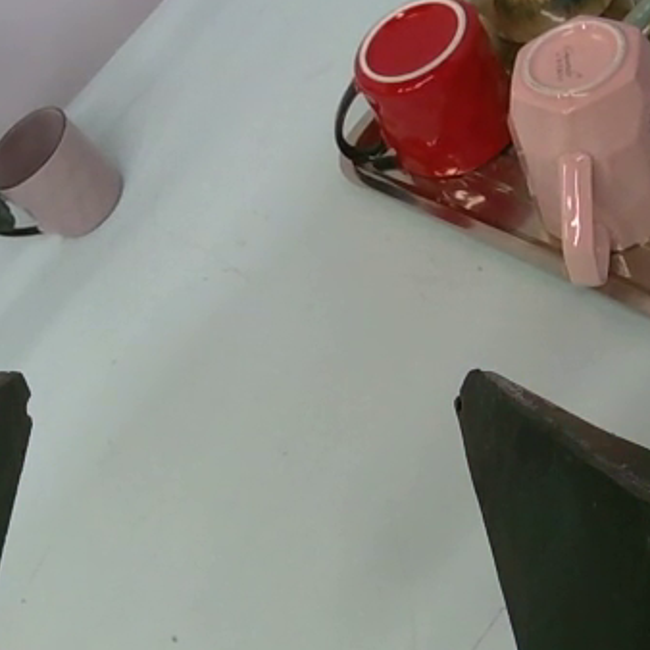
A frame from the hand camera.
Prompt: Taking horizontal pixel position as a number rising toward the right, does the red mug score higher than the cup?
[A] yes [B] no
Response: B

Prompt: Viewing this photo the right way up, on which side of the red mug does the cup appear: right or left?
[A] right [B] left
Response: A

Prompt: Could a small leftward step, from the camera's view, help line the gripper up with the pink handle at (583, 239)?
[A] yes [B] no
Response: B

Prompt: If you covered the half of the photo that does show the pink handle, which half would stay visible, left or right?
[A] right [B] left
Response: B

